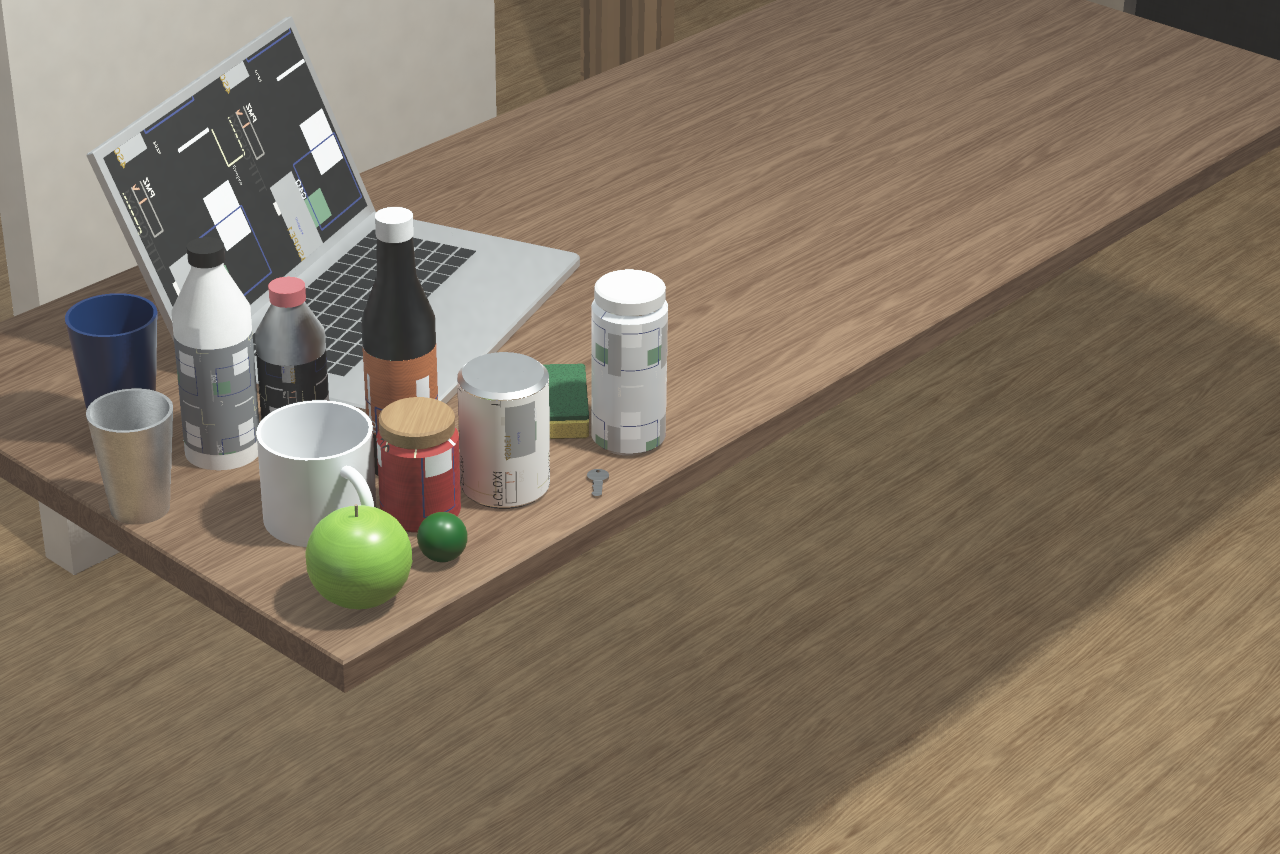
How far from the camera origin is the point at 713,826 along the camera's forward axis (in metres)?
2.98

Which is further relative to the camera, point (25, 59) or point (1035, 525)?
point (1035, 525)

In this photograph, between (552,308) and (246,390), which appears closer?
(246,390)

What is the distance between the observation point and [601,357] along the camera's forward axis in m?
2.10

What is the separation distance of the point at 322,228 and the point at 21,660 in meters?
1.07

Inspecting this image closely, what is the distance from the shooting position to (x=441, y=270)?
2.40m

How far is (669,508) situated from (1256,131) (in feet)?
3.73

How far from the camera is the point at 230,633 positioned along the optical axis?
330.2 centimetres

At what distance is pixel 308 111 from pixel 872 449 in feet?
4.85

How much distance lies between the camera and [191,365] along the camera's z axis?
2.06 metres

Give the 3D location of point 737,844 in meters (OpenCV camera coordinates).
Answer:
(0.114, 0.488, 2.956)

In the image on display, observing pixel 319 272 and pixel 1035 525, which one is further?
pixel 1035 525

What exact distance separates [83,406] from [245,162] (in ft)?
0.96

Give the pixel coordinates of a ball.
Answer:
[442, 537]

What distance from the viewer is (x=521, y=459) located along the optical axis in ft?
6.70

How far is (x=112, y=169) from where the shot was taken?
218.3cm

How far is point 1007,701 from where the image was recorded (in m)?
3.20

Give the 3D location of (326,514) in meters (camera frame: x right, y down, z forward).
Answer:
(-0.248, 0.069, 2.002)
